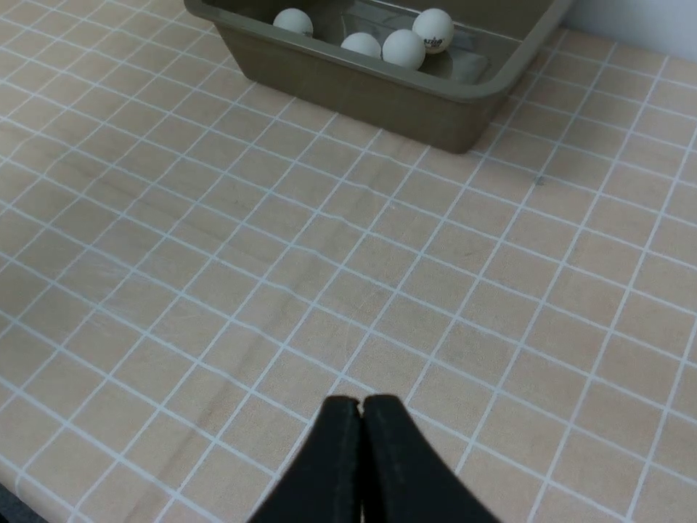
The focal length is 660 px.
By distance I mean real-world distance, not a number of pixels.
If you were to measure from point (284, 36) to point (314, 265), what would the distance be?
189mm

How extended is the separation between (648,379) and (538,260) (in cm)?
11.3

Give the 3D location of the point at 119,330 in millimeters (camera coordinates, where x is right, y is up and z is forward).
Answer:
(-168, -51, 481)

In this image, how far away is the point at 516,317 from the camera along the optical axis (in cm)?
46.5

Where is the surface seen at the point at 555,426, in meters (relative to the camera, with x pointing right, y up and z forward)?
(0.130, -0.103, 0.415)

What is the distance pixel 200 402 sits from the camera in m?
0.44

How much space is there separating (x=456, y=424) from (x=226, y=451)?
0.15 meters

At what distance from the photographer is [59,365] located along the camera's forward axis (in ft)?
1.53

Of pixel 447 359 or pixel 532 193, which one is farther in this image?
pixel 532 193

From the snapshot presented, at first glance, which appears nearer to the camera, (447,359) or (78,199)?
(447,359)

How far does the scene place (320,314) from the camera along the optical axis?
0.48 meters

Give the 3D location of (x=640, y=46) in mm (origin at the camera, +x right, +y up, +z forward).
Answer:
(276, 204, 636)

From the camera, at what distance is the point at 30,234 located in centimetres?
54.4

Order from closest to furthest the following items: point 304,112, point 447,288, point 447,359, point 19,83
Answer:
point 447,359 < point 447,288 < point 304,112 < point 19,83

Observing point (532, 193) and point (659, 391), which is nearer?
point (659, 391)

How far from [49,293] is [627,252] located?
43.8 cm

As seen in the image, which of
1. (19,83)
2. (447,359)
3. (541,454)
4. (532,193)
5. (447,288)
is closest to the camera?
(541,454)

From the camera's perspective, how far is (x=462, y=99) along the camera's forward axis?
47.7 cm

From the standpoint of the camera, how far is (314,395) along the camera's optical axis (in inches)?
17.29

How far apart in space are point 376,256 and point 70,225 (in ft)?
0.84

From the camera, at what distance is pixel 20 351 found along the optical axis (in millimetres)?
476

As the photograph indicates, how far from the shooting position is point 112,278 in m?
0.51

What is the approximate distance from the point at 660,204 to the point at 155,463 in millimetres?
416
